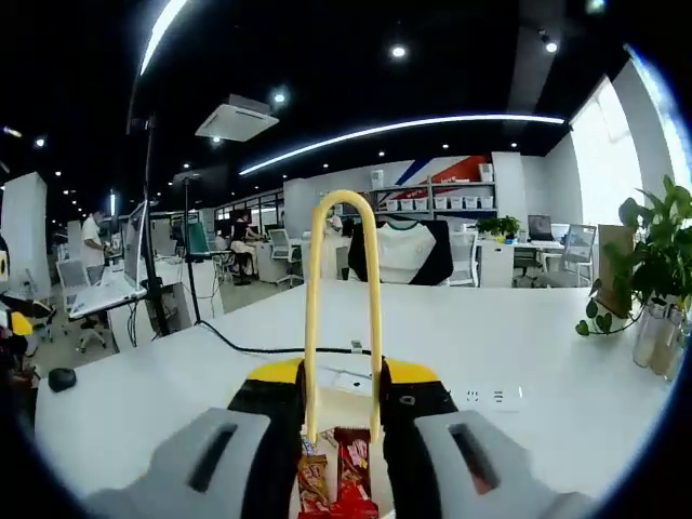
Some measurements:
Operator: What's the depth of point (351, 413) in this frame?
Robot: Approx. 23.6 cm.
Operator: Of point (416, 203) and point (420, 402), which is a longer way from the camera?
Robot: Point (416, 203).
Operator: Give me the depth of point (406, 330).
Robot: Approx. 48.5 cm.
Operator: Point (507, 106) vs point (360, 278): how much deeper into the scene is the first?
Robot: Approx. 115.9 cm.
